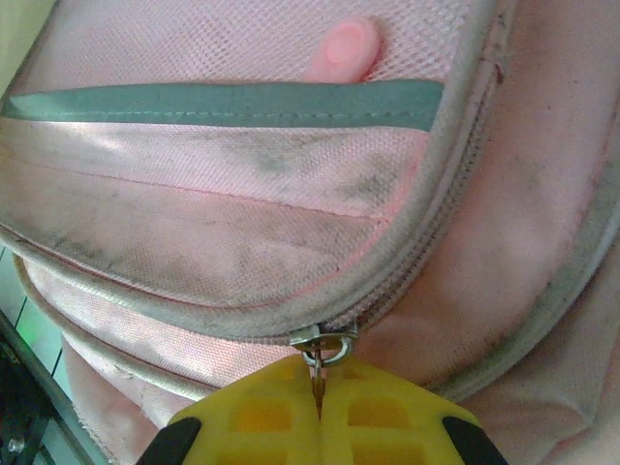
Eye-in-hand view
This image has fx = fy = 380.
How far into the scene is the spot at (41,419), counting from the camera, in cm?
31.7

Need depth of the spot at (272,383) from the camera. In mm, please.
76

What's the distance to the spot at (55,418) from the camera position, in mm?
313

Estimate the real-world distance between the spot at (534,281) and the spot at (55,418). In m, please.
0.372

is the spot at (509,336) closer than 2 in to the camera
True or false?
false

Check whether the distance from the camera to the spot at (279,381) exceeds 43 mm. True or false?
true

